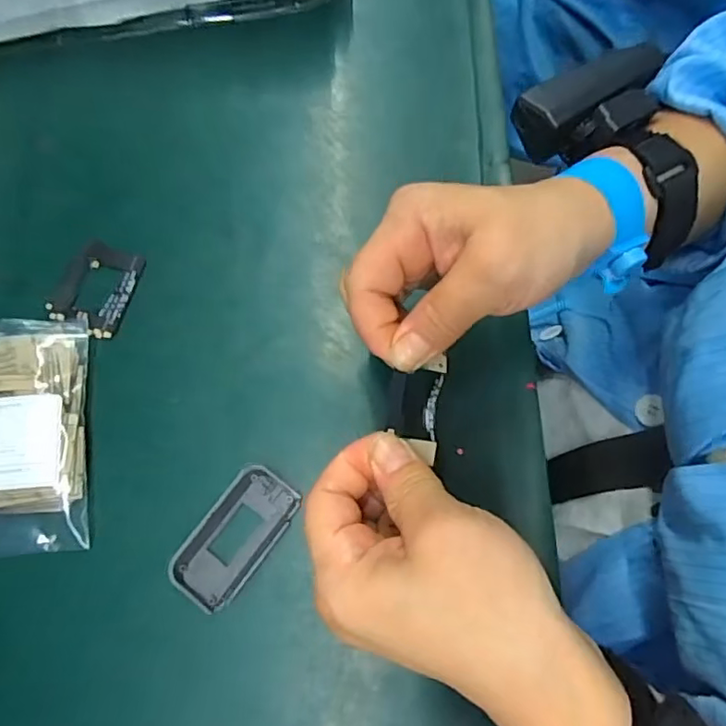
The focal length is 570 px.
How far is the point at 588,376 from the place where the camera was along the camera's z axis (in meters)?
0.392

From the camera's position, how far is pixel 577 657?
18.8 centimetres

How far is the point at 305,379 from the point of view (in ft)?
1.115

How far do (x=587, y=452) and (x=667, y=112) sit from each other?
7.85 inches

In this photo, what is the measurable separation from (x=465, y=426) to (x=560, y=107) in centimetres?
17.1

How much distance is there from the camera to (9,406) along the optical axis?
31.4 cm

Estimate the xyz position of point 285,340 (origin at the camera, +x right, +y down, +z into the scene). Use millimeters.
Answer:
(-47, -14, 347)

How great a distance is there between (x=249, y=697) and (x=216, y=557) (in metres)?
0.071

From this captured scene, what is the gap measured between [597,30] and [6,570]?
691 mm

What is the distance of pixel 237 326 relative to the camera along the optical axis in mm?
352

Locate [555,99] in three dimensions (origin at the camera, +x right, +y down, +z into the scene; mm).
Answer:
(92, -126, 273)

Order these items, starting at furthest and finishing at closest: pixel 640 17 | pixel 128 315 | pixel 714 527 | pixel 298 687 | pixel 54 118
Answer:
pixel 640 17, pixel 54 118, pixel 128 315, pixel 298 687, pixel 714 527

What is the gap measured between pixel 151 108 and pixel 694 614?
427mm

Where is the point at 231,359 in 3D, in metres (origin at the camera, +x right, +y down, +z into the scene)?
(-0.080, -0.002, 0.347)

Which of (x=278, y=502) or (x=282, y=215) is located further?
(x=282, y=215)

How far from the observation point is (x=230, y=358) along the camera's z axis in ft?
1.138

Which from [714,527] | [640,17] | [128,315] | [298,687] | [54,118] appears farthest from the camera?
[640,17]

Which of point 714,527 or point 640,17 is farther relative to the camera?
point 640,17

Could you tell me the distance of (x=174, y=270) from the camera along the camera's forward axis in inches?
14.20

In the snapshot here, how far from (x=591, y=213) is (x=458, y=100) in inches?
7.46

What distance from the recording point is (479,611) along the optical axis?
7.30 inches

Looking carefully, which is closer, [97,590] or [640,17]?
[97,590]

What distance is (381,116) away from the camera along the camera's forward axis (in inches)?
15.18
